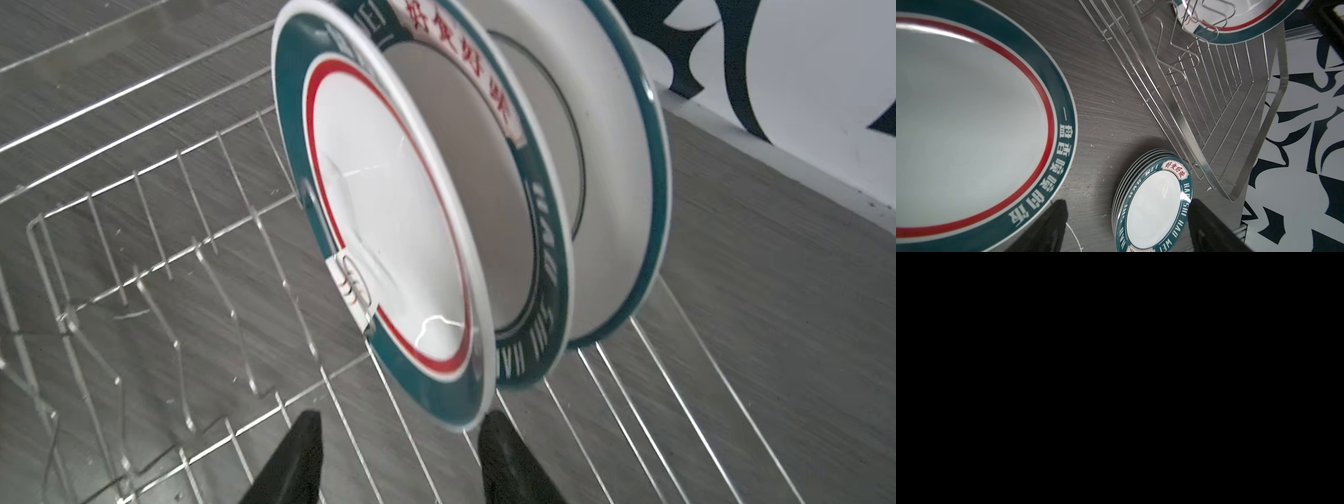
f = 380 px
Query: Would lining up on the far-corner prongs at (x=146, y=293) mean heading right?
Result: No
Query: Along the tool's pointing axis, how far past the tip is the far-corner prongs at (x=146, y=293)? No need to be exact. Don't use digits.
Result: Six inches
